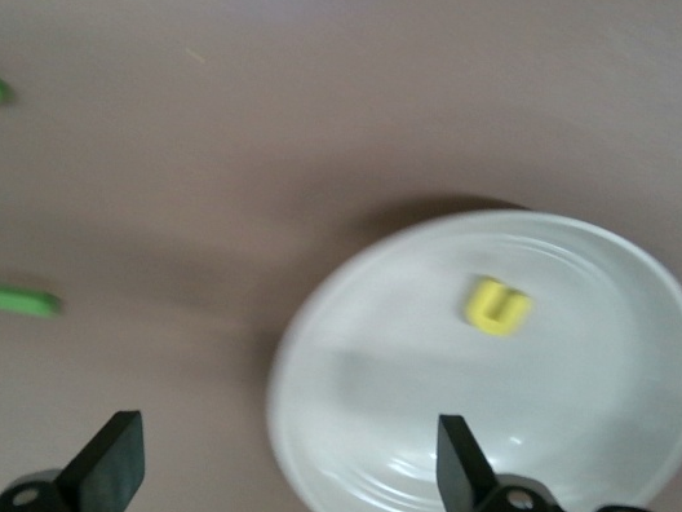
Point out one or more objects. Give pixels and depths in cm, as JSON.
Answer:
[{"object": "beige plate", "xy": [350, 449], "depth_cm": 26.3}]

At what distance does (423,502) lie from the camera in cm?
27.7

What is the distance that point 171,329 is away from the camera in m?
0.24

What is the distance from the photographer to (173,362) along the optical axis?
25.0 centimetres

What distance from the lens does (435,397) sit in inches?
10.08

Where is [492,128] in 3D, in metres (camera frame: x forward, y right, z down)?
(0.212, 0.064, -0.054)

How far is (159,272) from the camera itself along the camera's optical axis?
0.23 m

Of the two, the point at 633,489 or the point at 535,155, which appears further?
the point at 633,489

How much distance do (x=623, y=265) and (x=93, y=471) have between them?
0.695 feet

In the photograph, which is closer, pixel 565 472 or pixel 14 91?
pixel 14 91

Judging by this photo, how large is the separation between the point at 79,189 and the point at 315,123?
0.11 metres

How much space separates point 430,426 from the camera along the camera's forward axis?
263 mm

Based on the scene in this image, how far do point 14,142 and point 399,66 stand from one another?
167mm

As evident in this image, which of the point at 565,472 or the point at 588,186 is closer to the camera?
the point at 588,186

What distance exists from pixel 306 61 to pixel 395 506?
0.23m

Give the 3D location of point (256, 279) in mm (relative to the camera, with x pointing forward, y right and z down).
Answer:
(235, -40, 11)

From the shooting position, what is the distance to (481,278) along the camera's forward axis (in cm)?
23.2

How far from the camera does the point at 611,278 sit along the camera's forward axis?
0.23 m
